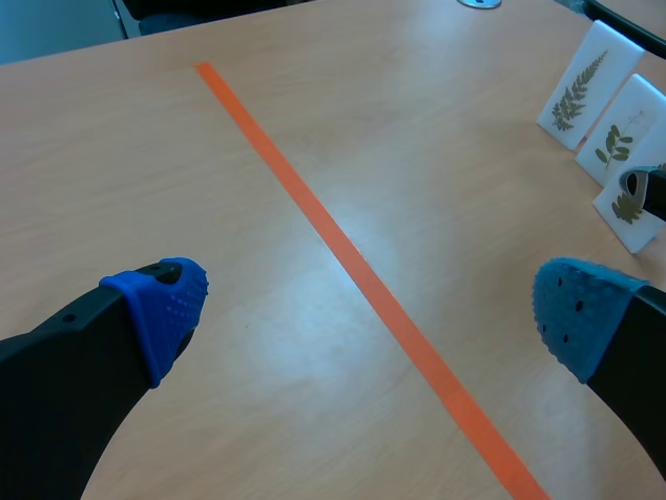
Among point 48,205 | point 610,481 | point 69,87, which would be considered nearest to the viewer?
point 610,481

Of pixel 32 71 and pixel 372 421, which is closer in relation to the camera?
pixel 372 421

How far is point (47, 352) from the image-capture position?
6.5 centimetres

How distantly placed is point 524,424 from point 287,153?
1.001ft

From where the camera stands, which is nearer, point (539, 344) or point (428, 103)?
point (539, 344)

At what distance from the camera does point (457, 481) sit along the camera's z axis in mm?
248

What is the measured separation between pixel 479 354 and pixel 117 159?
0.364m

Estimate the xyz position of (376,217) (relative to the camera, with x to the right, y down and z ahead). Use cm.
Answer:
(3.9, -2.8, 36.6)

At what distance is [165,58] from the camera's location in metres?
0.491

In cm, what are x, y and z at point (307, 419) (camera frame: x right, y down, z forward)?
(-1.7, 11.0, 26.6)

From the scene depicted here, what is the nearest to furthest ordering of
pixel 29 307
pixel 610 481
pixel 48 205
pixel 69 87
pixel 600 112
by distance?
pixel 610 481 < pixel 29 307 < pixel 48 205 < pixel 600 112 < pixel 69 87

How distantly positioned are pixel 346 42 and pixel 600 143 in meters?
0.322

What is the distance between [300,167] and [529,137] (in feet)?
0.820

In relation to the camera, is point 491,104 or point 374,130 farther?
point 491,104

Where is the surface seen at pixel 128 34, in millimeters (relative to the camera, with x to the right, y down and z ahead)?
(-454, -480, 922)

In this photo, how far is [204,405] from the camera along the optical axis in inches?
10.54

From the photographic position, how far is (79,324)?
0.238 ft

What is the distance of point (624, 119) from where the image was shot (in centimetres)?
36.6

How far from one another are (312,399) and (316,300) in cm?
7.4

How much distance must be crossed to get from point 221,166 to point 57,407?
34.8 cm

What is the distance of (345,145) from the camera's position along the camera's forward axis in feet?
1.373

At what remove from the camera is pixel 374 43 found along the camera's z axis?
533 millimetres

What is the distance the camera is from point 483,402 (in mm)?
276
